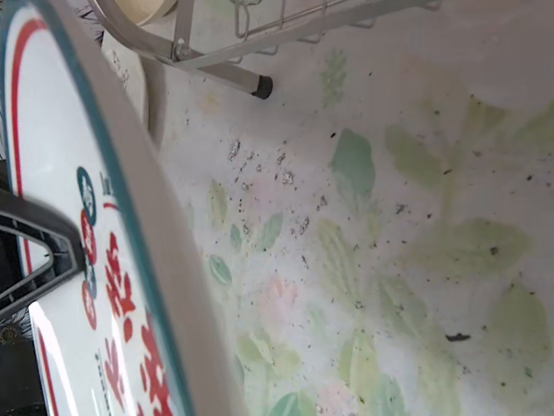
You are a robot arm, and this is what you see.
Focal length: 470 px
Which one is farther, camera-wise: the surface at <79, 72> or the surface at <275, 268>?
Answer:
The surface at <275, 268>
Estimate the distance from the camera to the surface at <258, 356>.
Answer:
34.5 centimetres
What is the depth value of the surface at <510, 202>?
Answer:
23.4 centimetres
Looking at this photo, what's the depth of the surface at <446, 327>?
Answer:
24.9 centimetres
